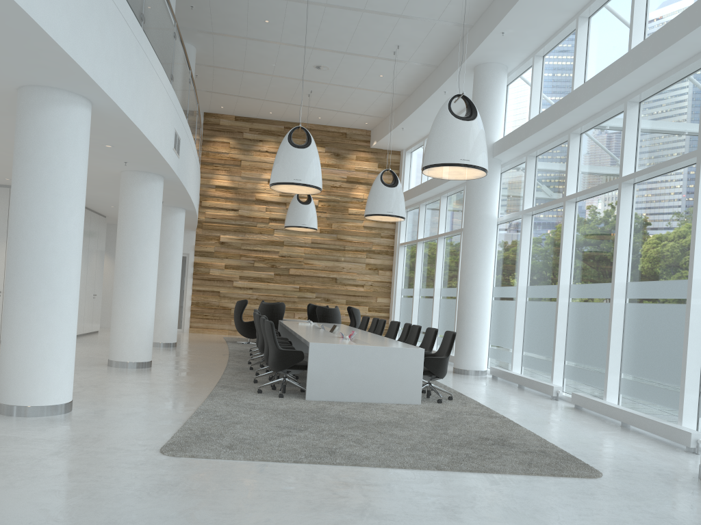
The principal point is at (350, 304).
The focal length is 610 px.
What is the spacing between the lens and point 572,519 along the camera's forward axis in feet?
12.7

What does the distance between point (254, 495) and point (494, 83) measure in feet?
33.9

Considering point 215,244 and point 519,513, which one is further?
point 215,244

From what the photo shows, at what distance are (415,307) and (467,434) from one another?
37.3 ft

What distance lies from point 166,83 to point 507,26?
19.2 feet

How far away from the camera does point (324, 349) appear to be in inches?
301

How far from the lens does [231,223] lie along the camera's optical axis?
60.8 ft

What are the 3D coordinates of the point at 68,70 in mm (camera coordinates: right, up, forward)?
(-2415, 2007, 5204)

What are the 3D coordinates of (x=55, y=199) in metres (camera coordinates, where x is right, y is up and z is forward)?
(-2.78, 0.99, 5.73)

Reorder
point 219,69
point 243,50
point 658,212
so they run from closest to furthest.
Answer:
point 658,212 < point 243,50 < point 219,69

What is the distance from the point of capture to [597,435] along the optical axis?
6.67 m

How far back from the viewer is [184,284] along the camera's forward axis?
18499 mm

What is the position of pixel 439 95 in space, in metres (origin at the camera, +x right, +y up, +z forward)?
(2.03, 4.80, 13.92)

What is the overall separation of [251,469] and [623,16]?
8.19 metres

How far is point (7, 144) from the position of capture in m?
8.26

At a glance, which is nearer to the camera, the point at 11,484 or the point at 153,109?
the point at 11,484

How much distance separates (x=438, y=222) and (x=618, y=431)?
31.9 feet

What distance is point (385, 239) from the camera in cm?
1919

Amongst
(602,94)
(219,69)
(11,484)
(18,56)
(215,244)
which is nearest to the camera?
(11,484)

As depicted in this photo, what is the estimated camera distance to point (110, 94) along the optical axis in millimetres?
5868

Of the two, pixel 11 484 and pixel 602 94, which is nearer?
pixel 11 484

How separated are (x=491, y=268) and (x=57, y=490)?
9623 mm

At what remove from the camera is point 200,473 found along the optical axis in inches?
169
